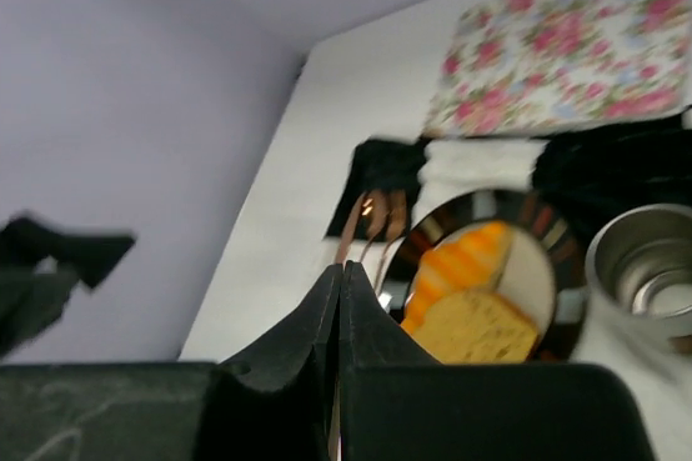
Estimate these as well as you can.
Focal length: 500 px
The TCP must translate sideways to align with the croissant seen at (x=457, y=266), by 9.1 cm right.
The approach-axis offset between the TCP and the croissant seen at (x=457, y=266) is 16.2 cm.
